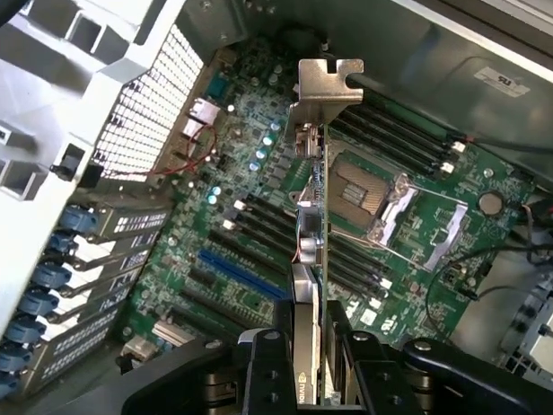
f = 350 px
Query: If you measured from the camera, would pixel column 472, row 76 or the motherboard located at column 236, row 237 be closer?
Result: Between pixel column 472, row 76 and the motherboard located at column 236, row 237, the one closer to the camera is pixel column 472, row 76.
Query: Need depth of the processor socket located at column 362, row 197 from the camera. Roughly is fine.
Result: The distance between the camera and the processor socket located at column 362, row 197 comes out to 0.32 m.
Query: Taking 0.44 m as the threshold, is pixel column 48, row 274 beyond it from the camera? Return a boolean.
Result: false
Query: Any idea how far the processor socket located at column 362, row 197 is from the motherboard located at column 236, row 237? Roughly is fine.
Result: The vector from the processor socket located at column 362, row 197 to the motherboard located at column 236, row 237 has a length of 0.12 m.
